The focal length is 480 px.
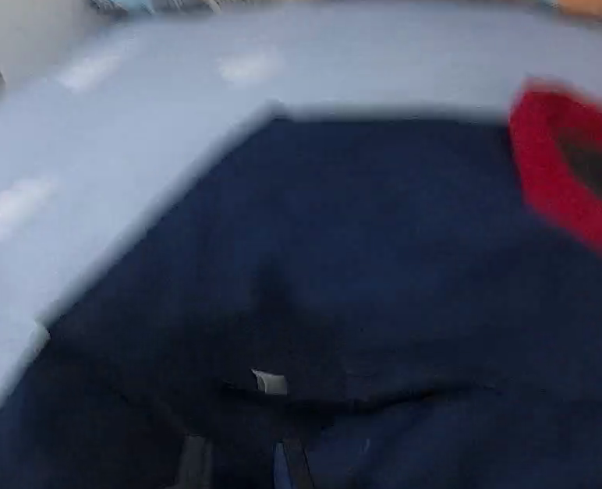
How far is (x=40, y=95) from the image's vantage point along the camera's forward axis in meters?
0.503

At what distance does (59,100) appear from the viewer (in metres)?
0.464

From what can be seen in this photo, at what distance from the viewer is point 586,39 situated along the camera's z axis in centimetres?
36.6

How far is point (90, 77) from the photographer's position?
49.1 centimetres

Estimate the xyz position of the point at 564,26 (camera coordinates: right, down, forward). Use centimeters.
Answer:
(26.7, -22.8, 39.1)

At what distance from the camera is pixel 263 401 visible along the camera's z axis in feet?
0.569

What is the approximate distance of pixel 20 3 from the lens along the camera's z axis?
2.587 feet

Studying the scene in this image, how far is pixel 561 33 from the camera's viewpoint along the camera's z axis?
379 millimetres

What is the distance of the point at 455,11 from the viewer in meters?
0.437

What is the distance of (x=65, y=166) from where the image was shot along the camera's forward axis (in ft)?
1.101
